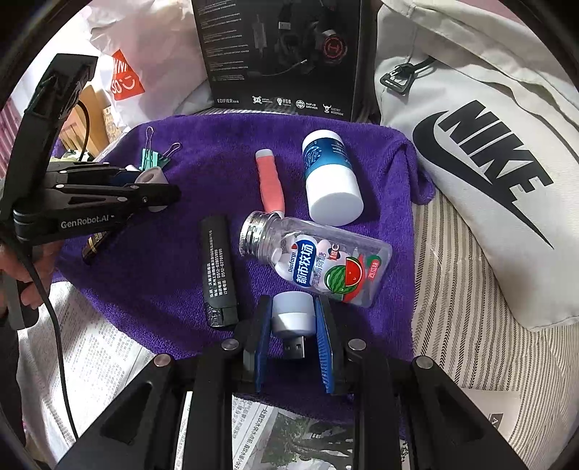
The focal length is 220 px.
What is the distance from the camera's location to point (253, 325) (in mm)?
90

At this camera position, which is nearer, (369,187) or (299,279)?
(299,279)

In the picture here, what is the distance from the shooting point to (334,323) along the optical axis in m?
0.09

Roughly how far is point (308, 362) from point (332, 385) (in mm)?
46

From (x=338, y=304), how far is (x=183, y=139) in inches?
9.55

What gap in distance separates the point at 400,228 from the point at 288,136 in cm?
13.3

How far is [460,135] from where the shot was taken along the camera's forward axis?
0.11m

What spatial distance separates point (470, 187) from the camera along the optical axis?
122 mm

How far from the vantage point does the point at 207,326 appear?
4.73 inches

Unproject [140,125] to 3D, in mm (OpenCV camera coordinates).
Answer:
(-212, -167, 219)

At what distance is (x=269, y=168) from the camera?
0.17 metres

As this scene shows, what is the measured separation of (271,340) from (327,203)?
86 mm

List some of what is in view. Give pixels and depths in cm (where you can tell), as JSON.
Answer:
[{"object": "blue-and-white bottle", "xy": [329, 177], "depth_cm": 13.1}, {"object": "pink pen-like stick", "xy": [269, 184], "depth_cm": 16.1}, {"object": "black lighter", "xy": [216, 271], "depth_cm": 12.7}, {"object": "clear candy bottle", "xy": [318, 262]}, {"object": "small white USB light", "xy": [292, 313], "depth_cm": 10.4}]

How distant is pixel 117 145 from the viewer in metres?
0.20

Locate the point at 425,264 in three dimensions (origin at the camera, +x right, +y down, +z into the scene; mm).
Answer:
(94, 13, 141)

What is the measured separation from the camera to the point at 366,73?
0.18 m

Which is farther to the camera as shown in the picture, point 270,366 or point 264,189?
point 264,189
